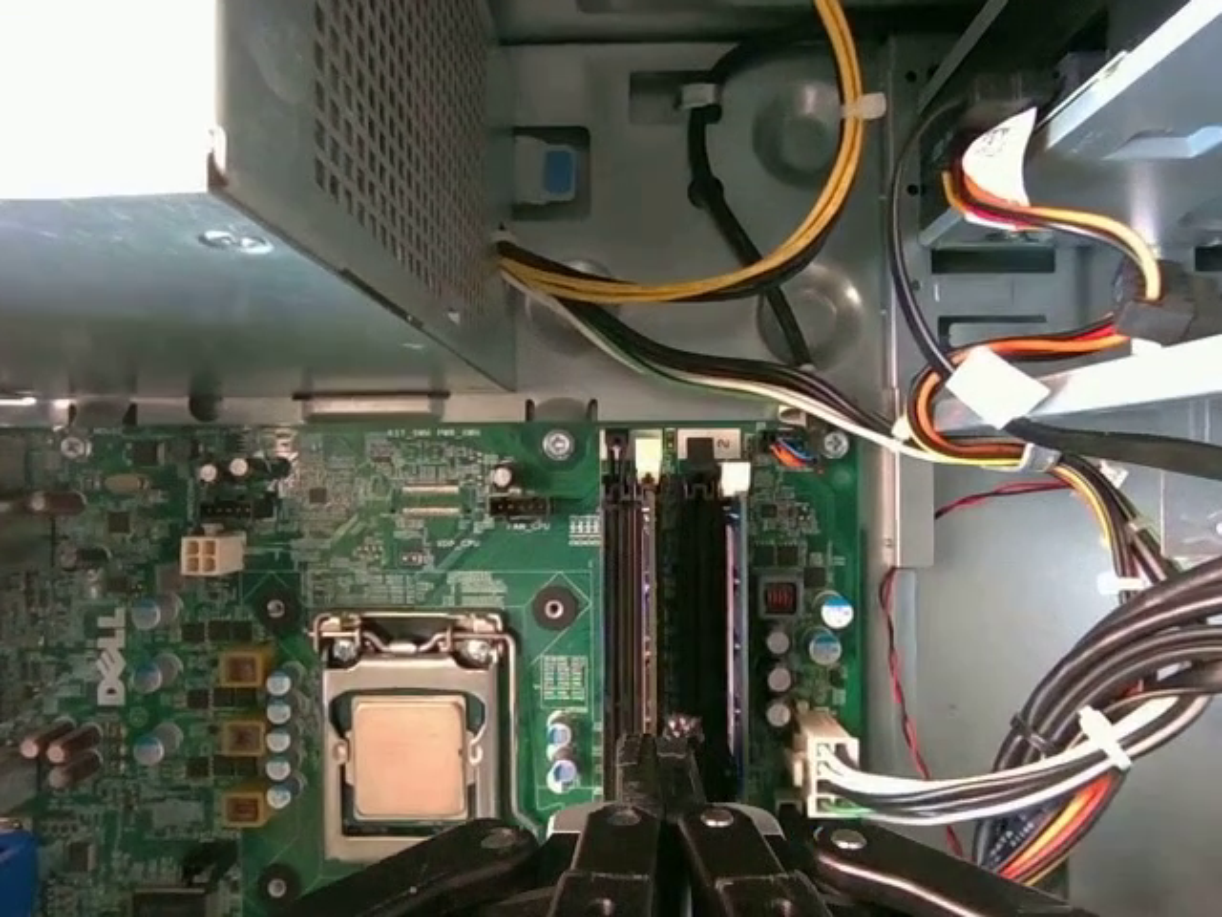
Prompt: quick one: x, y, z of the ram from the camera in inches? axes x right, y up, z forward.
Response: (0.4, -1.4, 7.2)

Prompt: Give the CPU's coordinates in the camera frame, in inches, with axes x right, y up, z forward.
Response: (-2.1, -3.0, 7.7)

